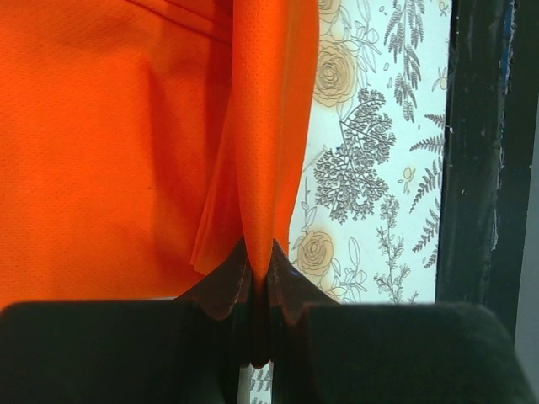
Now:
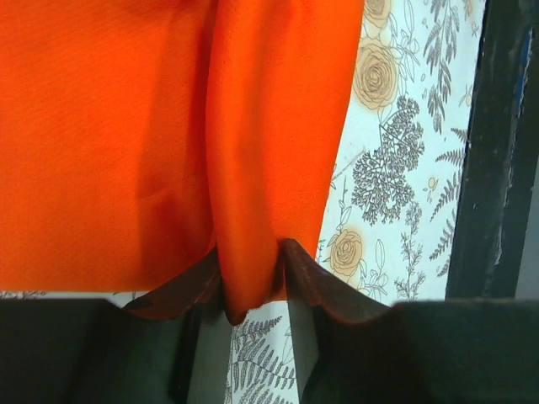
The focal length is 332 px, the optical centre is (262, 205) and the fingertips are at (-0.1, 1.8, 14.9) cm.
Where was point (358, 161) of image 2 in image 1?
[319, 160]
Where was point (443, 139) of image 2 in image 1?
[417, 127]
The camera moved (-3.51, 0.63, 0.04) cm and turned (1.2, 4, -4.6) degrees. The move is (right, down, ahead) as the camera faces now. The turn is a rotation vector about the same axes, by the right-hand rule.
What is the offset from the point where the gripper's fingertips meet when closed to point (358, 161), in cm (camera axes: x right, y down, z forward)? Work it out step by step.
Same point in image 1: (319, 160)
Lens distortion: small
With the camera's turn undone = (319, 160) rotated by (-1.2, -4, 4.6) degrees = (298, 171)
Shift in x = 298 - 358 = -60 px
Pixels from centre = 298 - 262 = 36 px
Depth = (focal length · move right - pixels from centre · move ahead) / shift = (332 · (-3.51) - 36 · 0.04) / (-60) = (-1165.32 - 1.44) / (-60) = -1166.76 / (-60) = 19.4 cm
Right of the camera = (x - centre x) · depth / focal length = (358 - 262) · 19.4 / 332 = 5.6 cm
Down from the camera = (y - centre y) · depth / focal length = (161 - 205) · 19.4 / 332 = -2.6 cm
Offset = (right, down, depth) - fingertips = (5.6, -2.6, 19.4) - (-0.1, 1.8, 14.9) = (5.7, -4.4, 4.5) cm
Would the fingertips close on that exact spot? no
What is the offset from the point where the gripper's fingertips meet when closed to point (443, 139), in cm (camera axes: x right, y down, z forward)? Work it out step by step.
Same point in image 1: (417, 127)
Lens distortion: small
With the camera's turn undone = (417, 127) rotated by (-1.2, -4, 4.6) degrees = (394, 148)
Shift in x = 394 - 443 = -49 px
Pixels from centre = 394 - 262 = 132 px
Depth = (focal length · move right - pixels from centre · move ahead) / shift = (332 · (-3.51) - 132 · 0.04) / (-49) = (-1165.32 - 5.28) / (-49) = -1170.6 / (-49) = 23.9 cm
Right of the camera ≈ 13.2 cm
Down from the camera ≈ -4.8 cm
Offset = (right, down, depth) - fingertips = (13.2, -4.8, 23.9) - (-0.1, 1.8, 14.9) = (13.3, -6.6, 9.0) cm
Would the fingertips close on that exact spot? no
